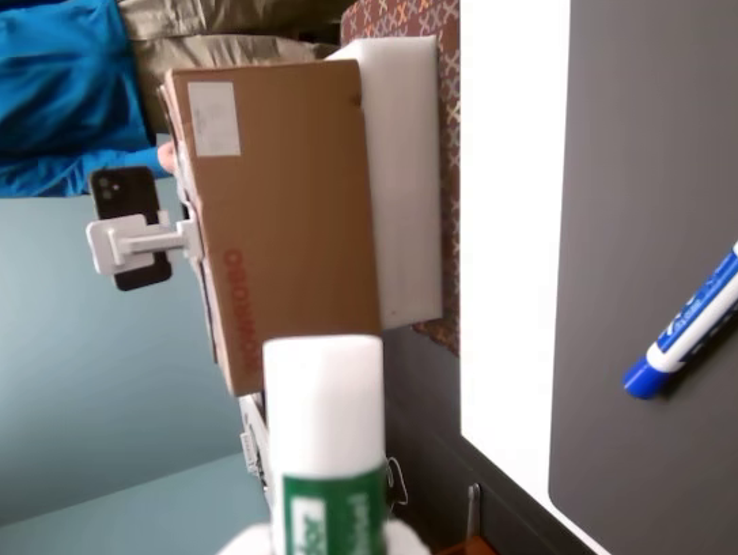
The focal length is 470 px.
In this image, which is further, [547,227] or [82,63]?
[82,63]

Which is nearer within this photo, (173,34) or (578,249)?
(578,249)

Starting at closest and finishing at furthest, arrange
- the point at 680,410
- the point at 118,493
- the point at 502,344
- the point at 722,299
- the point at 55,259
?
the point at 722,299 < the point at 680,410 < the point at 502,344 < the point at 55,259 < the point at 118,493

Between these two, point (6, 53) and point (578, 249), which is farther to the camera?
point (6, 53)

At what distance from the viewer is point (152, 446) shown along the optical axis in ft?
8.350

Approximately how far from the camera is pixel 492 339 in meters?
0.454

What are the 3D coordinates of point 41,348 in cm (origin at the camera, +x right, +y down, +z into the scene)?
(-154.9, 33.6, 213.7)

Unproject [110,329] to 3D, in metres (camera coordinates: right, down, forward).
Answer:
(-1.270, 0.257, 2.247)

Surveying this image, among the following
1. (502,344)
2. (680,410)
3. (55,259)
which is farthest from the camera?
(55,259)

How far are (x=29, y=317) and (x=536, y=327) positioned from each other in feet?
7.851

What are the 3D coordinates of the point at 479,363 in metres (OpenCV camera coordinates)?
(0.112, 0.088, 0.486)

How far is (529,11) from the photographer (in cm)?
34.1

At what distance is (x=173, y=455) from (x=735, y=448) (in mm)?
2851

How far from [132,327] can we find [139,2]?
1.607 meters

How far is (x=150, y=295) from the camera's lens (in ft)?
7.474

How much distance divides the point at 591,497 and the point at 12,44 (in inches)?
53.88

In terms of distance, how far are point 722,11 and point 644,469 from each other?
10.55 inches

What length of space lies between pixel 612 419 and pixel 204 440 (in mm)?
2725

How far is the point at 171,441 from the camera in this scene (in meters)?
2.584

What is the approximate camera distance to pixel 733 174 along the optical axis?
0.242 meters

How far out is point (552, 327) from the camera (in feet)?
1.230

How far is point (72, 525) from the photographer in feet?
7.914

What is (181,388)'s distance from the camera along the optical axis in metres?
2.501
